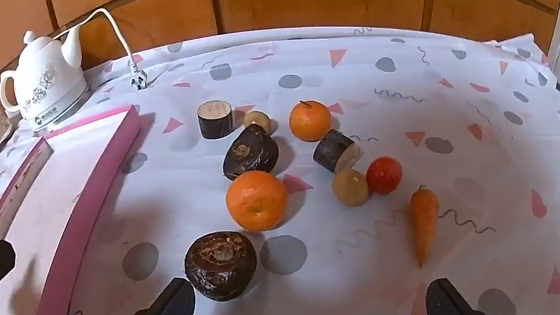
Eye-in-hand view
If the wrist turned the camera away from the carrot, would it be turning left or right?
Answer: left
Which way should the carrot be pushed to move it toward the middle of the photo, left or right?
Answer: left
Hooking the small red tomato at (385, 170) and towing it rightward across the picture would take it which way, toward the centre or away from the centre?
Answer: away from the centre
